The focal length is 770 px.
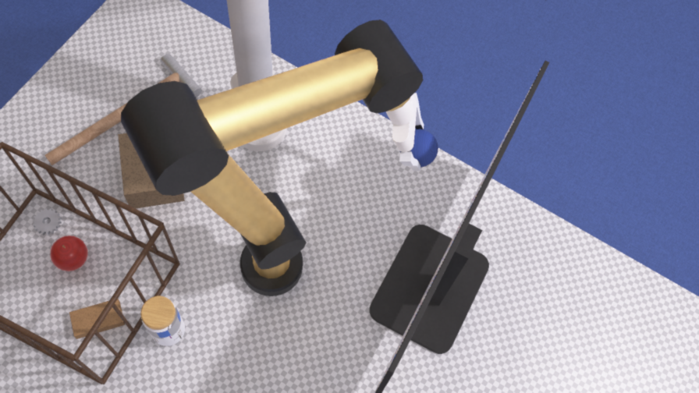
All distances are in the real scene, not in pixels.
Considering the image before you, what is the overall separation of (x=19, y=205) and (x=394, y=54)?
85.1 cm

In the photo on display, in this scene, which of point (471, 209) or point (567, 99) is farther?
point (567, 99)

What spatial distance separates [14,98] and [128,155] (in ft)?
1.03

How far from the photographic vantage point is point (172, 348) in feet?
4.60

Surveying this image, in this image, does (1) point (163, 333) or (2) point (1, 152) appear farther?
(2) point (1, 152)

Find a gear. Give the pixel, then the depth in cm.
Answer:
[45, 216], 148.0 cm

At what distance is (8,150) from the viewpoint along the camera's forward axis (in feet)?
4.33

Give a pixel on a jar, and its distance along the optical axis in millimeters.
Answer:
(162,320), 1295 millimeters

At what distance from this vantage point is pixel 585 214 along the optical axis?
94.73 inches

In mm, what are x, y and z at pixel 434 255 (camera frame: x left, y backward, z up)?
(-164, -1500, -114)

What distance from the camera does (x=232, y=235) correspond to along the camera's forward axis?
1500 millimetres

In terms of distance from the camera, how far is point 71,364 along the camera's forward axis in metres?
1.31

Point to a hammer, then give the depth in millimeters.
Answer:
(115,115), 1560 millimeters

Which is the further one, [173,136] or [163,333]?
[163,333]

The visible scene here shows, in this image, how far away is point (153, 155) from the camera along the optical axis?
33.36 inches

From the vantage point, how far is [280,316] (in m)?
1.44

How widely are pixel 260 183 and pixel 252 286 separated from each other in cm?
22.6

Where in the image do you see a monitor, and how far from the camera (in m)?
(422, 267), 1.489 m

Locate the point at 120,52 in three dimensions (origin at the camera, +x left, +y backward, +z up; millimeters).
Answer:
(490, -1651, 308)

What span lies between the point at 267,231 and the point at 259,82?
12.51 inches

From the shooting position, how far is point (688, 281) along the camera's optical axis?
233.8cm
